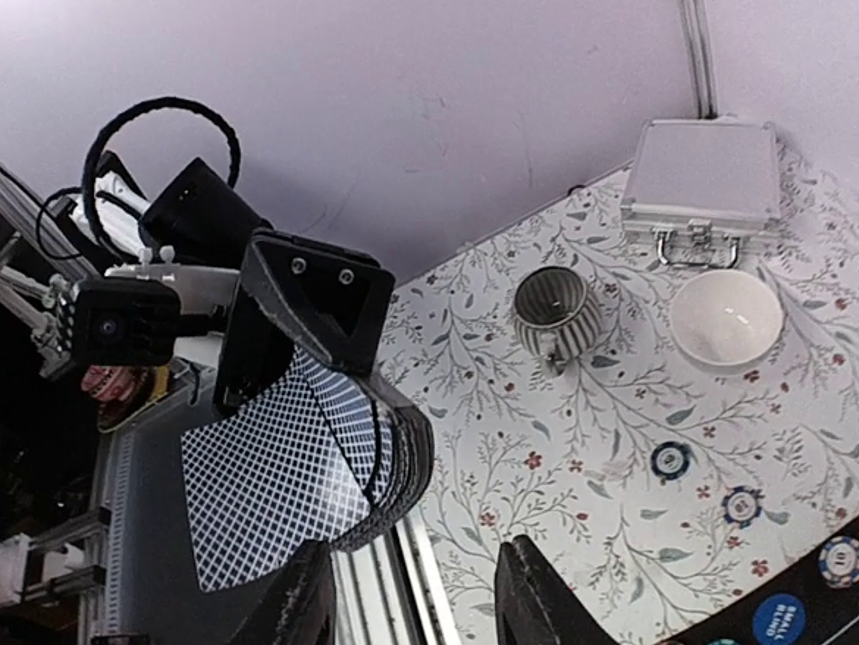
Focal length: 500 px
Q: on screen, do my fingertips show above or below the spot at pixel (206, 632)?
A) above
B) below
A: A
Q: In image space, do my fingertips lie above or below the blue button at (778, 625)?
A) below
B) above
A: B
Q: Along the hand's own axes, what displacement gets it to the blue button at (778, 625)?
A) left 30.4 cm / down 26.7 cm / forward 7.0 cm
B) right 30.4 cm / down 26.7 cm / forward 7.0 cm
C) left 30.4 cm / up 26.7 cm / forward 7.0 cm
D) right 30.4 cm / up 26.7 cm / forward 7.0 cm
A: B
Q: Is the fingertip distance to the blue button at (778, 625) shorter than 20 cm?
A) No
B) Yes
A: A
